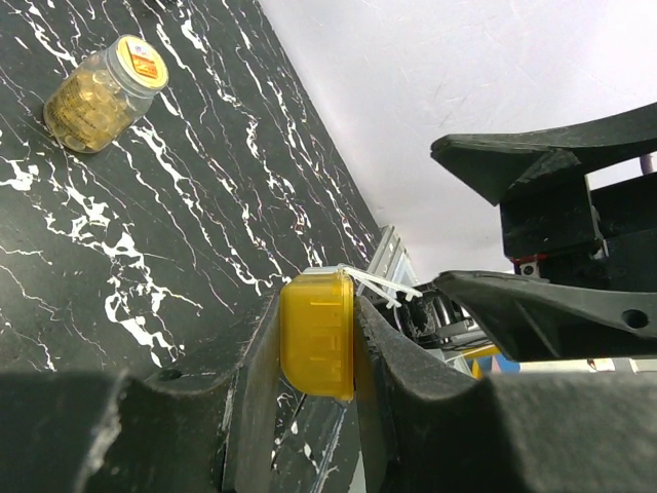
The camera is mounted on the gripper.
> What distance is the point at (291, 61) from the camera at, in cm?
71.9 cm.
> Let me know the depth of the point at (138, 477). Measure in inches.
1.6 in.
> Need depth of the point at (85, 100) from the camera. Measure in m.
0.278 m.
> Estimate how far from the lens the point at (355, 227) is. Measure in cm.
70.3 cm.
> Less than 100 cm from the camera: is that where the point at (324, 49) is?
Yep.
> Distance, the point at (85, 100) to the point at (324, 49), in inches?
20.9 in.
